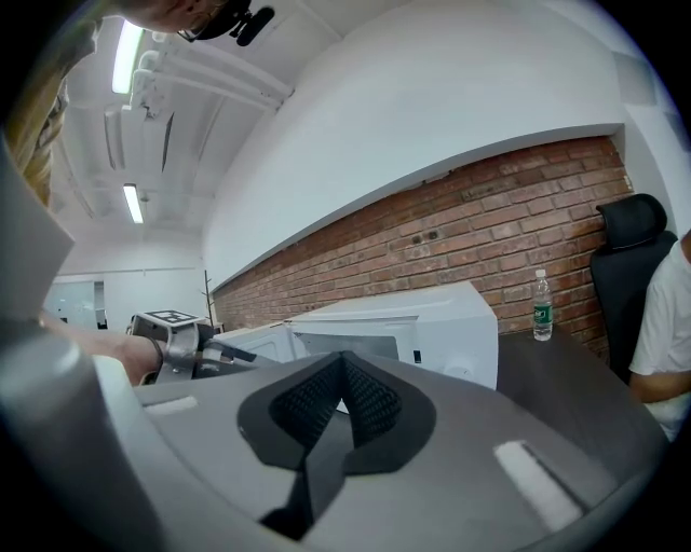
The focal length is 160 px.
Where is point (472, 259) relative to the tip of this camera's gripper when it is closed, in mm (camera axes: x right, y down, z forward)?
(493, -107, 431)

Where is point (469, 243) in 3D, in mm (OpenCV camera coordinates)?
(476, -117, 540)

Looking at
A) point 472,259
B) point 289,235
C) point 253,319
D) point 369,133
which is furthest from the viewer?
point 253,319

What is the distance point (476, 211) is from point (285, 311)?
4.548 ft

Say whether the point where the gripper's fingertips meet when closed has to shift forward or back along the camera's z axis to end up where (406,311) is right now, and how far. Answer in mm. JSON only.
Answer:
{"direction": "forward", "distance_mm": 150}

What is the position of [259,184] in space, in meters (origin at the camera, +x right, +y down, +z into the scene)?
(-0.748, -0.764, 1.210)

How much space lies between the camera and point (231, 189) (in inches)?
67.24

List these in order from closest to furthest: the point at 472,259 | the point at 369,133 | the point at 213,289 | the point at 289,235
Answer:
the point at 472,259
the point at 369,133
the point at 289,235
the point at 213,289

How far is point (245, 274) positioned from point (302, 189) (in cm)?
137.7

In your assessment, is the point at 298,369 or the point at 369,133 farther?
the point at 369,133

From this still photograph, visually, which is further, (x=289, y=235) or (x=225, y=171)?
(x=225, y=171)

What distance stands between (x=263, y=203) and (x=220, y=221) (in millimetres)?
1481

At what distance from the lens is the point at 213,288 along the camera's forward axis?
2.548m

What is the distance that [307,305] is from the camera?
1113mm

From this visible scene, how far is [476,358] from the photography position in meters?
0.145

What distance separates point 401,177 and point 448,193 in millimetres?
212

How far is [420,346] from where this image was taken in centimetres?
19.1

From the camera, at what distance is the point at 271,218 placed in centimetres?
109.3

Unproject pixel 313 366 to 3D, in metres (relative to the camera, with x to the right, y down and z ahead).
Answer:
(-0.019, 0.055, 0.089)

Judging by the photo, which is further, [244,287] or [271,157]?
[244,287]

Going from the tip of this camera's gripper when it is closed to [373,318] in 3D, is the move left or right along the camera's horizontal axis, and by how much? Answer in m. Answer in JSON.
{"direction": "right", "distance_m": 0.052}

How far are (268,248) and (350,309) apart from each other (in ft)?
3.268

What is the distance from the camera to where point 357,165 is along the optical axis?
0.656 meters

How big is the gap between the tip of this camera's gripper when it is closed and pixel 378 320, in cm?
16.5

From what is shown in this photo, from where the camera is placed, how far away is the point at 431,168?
0.504 metres

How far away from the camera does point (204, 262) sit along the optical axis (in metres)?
3.025

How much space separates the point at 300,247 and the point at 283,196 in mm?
367
